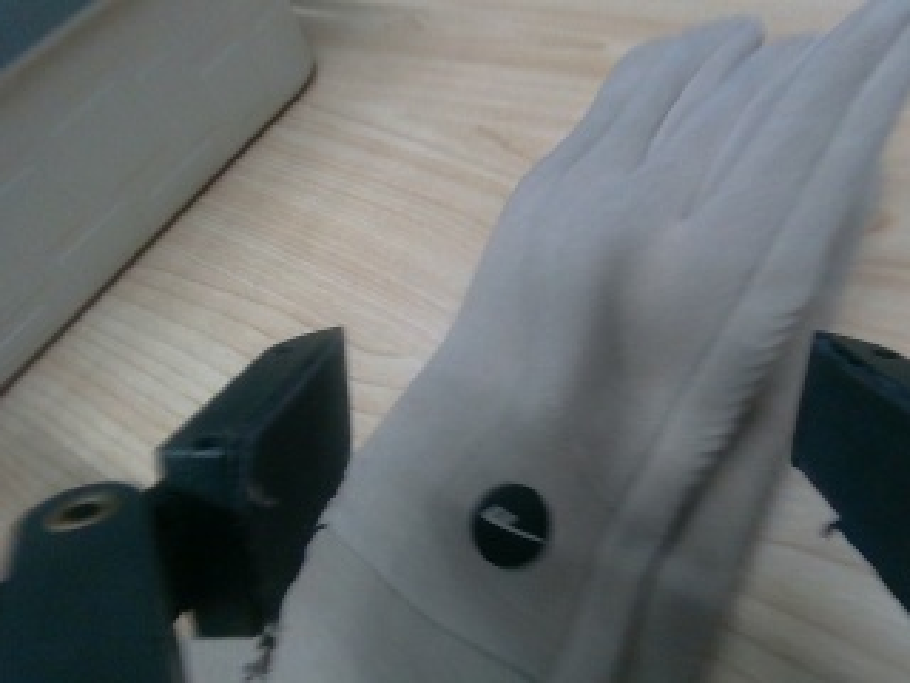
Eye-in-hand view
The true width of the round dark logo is 16 millimetres.
